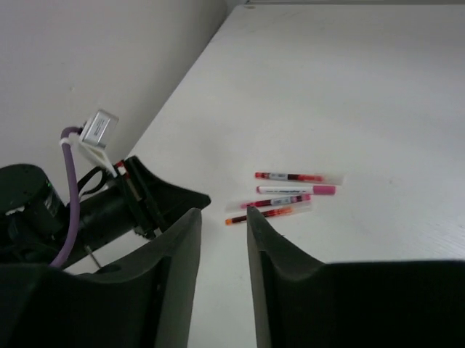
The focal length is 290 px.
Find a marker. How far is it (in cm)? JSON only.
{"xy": [328, 190], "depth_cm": 40.4}
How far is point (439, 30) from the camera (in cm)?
43.1
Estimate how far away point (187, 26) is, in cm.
74.7
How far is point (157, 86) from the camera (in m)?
0.74
